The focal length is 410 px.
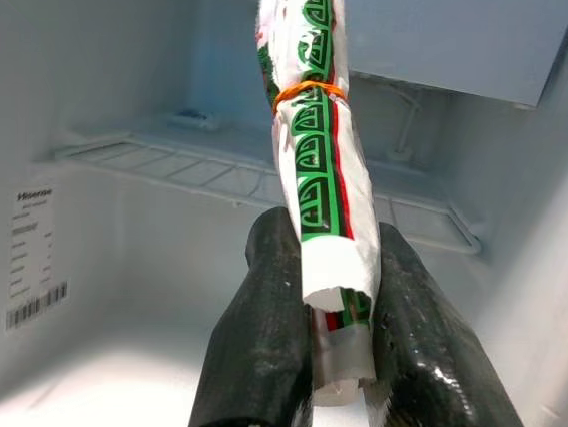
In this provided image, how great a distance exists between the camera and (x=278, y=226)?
0.078 m

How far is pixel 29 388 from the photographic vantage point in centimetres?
33.6

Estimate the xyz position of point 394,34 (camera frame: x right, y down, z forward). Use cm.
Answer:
(6.4, -10.4, 23.2)

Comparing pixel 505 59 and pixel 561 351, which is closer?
pixel 561 351

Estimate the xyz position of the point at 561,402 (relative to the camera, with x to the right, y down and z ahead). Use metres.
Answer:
(0.121, 0.083, 0.176)

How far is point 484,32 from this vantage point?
0.725ft

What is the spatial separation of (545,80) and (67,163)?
0.342 m

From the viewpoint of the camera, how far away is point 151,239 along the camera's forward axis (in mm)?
429

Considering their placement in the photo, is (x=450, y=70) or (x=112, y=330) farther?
(x=112, y=330)

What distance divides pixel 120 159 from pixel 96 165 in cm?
2.3

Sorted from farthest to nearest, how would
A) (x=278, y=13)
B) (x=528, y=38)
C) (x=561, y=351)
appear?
(x=528, y=38)
(x=561, y=351)
(x=278, y=13)

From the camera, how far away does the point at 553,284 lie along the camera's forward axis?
0.629 ft

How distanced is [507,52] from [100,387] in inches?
15.31

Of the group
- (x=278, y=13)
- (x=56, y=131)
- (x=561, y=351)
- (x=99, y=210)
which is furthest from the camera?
(x=99, y=210)

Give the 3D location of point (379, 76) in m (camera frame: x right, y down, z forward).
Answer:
(0.058, -0.083, 0.243)

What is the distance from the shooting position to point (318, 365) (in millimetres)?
65

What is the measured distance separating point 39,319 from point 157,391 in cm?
11.9

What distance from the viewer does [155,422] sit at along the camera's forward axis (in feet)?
1.074

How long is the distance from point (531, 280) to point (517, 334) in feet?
0.099

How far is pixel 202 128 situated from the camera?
45.4cm

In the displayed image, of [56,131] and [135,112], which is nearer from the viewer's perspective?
[56,131]

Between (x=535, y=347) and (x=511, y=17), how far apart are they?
174 mm

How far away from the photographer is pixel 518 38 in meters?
0.218
